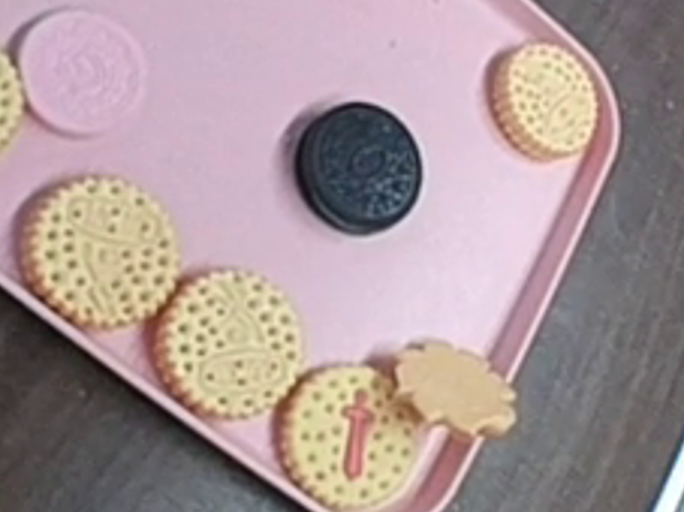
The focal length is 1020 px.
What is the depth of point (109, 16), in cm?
34.2
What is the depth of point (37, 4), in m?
0.33
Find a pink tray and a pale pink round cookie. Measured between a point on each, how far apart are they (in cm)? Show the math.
Pink tray: pixel (281, 7), depth ≈ 36.8 cm
Pale pink round cookie: pixel (79, 64), depth ≈ 32.9 cm
Offset across the image ≈ 7.2 cm
Depth offset = 36.8 - 32.9 = 3.9 cm
Distance = √(offset across the image² + depth offset²) = √(7.2² + 3.9²) = 8.2 cm
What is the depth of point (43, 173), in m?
0.32
